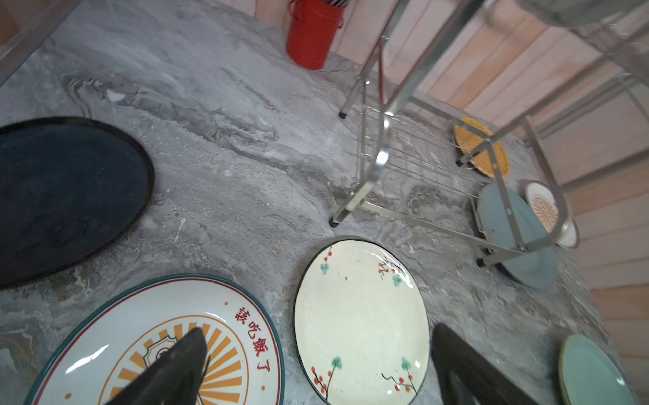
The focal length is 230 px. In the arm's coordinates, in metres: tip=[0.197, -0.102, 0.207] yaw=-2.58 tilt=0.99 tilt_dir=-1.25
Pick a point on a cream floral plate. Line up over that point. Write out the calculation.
Cream floral plate: at (361, 321)
Going straight down, the gripper lands at: (257, 338)
Offset right in the picture ≈ 0.135 m
Offset up in the picture ≈ 0.018 m
Picture right, in the arm's axes = (cos(yaw), sin(yaw)) = (cos(-2.58), sin(-2.58)) = (-0.846, -0.533)
Picture up, in the arm's axes = (-sin(yaw), cos(yaw)) = (0.533, -0.846)
Move = offset right * picture right + offset up * picture up = 0.135 * (-0.846, -0.533) + 0.018 * (0.533, -0.846) = (-0.105, -0.087) m
Target = tip + move = (0.197, -0.102) + (-0.105, -0.087) = (0.092, -0.189) m
Distance to move = sqrt((-0.105)^2 + (-0.087)^2) = 0.136 m
Lined up to begin with (within 0.02 m)? 0.136 >= 0.02, so no
